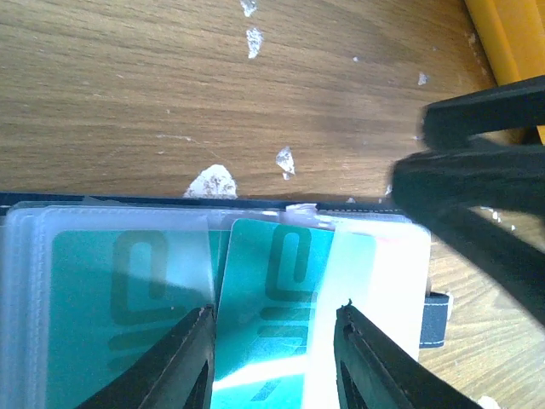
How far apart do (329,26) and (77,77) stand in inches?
3.35

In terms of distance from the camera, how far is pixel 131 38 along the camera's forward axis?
0.088m

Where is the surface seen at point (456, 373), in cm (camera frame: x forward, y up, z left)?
(18.1, -9.1, -10.2)

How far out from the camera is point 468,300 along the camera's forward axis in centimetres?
18.1

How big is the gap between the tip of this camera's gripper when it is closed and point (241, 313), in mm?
11

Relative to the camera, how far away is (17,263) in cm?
7.2

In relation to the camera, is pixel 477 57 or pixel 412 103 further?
pixel 477 57

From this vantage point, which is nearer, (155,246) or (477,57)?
(155,246)

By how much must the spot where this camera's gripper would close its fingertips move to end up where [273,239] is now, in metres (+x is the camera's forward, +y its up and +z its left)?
(0.005, 0.025, 0.000)

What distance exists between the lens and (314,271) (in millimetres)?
107

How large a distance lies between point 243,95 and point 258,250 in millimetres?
49

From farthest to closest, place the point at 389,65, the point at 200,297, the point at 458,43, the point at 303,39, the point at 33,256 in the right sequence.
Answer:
the point at 458,43 > the point at 389,65 > the point at 303,39 > the point at 200,297 > the point at 33,256

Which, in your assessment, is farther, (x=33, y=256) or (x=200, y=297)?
(x=200, y=297)

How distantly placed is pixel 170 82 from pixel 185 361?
0.073m

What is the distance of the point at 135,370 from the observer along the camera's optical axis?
61mm

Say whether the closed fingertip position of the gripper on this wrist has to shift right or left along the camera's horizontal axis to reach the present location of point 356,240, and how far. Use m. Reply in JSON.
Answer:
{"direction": "right", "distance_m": 0.028}

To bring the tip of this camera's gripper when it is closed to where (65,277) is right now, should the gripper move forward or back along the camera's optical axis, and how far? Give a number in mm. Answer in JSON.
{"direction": "back", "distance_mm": 19}

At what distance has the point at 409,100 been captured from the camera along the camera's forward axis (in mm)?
144

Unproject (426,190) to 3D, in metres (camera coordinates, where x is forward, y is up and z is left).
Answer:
(0.081, 0.004, -0.038)

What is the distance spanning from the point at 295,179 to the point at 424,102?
0.256 feet

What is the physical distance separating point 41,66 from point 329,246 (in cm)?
9.2

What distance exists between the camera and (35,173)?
7.9cm

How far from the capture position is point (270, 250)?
10.0cm

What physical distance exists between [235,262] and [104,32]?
70mm

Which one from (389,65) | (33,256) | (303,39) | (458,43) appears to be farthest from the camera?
(458,43)

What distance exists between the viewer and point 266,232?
0.099 metres

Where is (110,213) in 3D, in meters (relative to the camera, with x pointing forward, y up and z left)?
(0.081, -0.001, 0.039)
